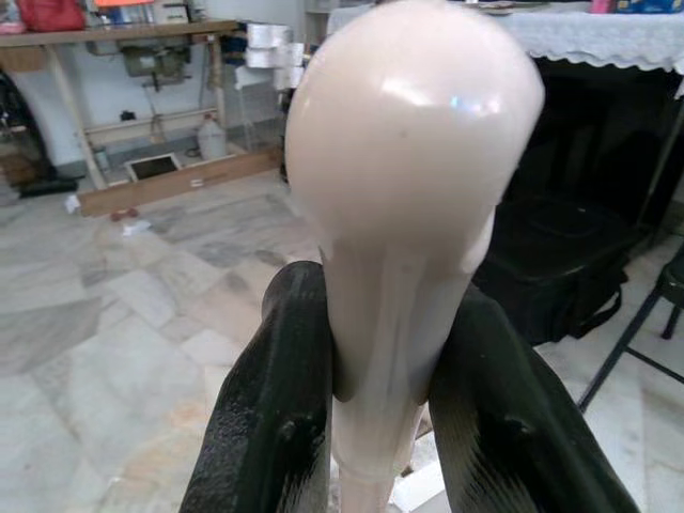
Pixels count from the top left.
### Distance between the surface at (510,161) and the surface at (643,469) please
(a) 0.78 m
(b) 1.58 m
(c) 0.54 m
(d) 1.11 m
(d)

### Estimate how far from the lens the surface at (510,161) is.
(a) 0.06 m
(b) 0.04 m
(a)

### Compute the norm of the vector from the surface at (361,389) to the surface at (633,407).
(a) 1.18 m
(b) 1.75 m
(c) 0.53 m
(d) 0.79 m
(a)

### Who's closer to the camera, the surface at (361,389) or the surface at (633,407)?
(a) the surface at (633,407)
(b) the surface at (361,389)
(b)

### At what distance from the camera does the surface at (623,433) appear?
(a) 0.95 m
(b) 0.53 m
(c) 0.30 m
(a)

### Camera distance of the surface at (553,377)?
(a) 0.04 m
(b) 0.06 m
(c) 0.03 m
(b)

